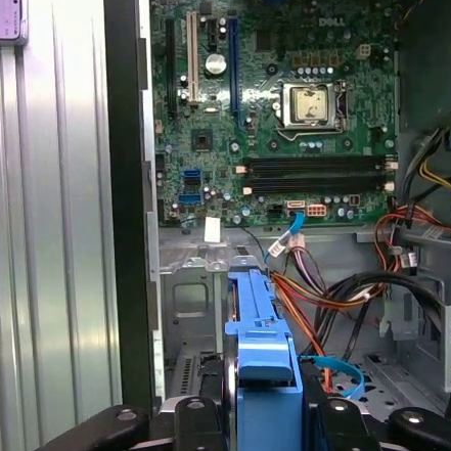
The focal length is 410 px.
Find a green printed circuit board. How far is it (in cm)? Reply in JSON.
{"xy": [275, 94], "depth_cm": 40.2}
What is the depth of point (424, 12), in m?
0.361
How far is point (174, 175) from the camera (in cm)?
40.2
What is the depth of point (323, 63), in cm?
40.2
